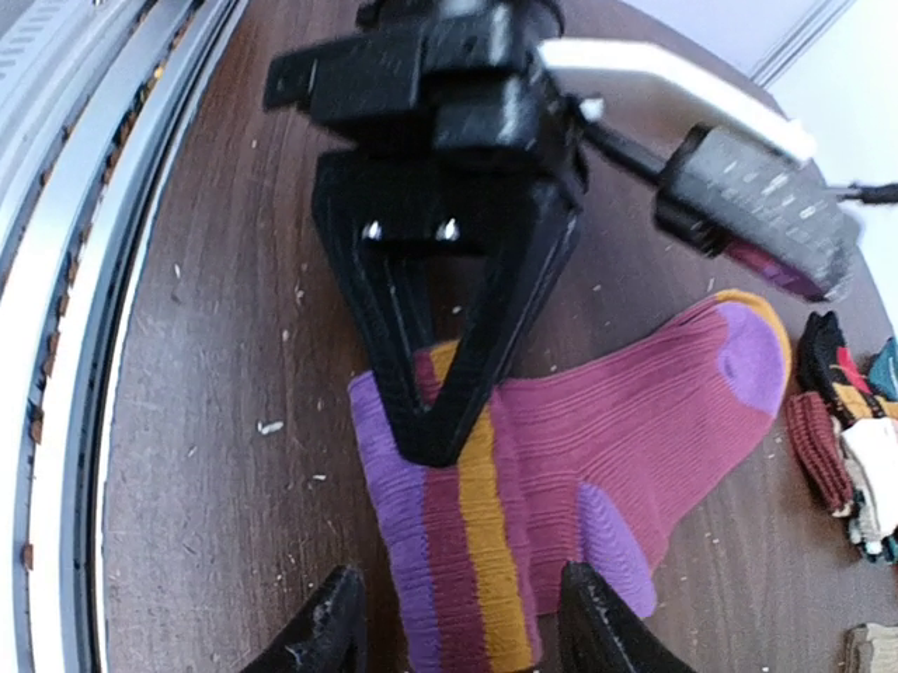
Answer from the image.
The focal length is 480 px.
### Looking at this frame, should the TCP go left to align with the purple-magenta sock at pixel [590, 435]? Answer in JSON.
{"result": false}

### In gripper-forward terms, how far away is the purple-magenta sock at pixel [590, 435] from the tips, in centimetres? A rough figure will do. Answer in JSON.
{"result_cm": 8}

